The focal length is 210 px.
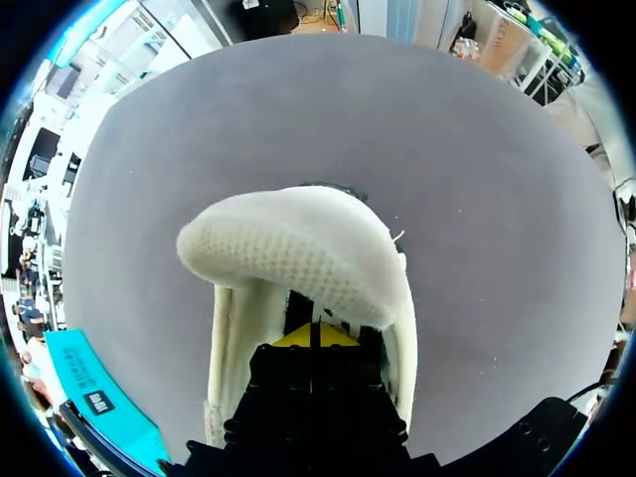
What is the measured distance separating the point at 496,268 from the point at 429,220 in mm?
75

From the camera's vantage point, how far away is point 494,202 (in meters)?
0.13

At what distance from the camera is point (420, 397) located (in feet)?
0.40

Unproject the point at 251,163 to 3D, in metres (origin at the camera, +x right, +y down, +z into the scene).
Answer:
(-0.056, -0.070, 0.168)

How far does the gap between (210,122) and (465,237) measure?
273mm

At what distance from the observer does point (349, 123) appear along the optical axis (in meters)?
0.16

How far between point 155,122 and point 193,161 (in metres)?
0.16

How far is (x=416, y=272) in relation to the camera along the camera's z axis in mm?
137

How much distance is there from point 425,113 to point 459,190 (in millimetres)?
79

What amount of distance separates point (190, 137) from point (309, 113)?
0.465ft

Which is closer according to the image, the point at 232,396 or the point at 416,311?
the point at 232,396

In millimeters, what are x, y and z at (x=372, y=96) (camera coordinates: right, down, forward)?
(53, -138, 158)

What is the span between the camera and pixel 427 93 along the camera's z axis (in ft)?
0.49

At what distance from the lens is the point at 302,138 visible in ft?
0.54

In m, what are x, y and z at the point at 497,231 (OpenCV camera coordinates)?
(0.151, -0.010, 0.127)

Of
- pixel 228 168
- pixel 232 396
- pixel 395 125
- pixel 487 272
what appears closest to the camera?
pixel 232 396

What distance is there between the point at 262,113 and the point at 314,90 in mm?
56

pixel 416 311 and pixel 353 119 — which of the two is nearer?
pixel 416 311

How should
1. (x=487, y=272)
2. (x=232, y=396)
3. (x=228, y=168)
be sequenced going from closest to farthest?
(x=232, y=396) < (x=487, y=272) < (x=228, y=168)

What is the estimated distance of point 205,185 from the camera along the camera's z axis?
0.17 meters

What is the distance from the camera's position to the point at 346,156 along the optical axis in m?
0.15

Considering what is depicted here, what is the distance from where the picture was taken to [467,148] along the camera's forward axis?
138 millimetres
